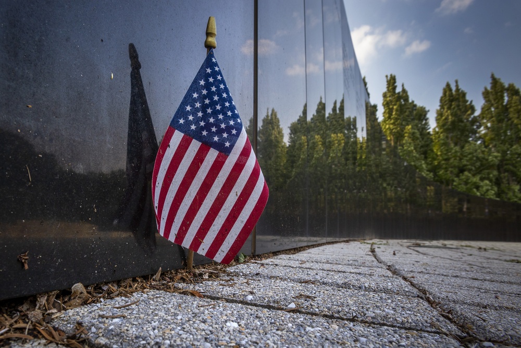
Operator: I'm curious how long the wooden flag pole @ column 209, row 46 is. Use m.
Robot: Approximately 0.360 m.
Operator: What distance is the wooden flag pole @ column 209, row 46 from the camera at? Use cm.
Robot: Maybe 50.7 cm.
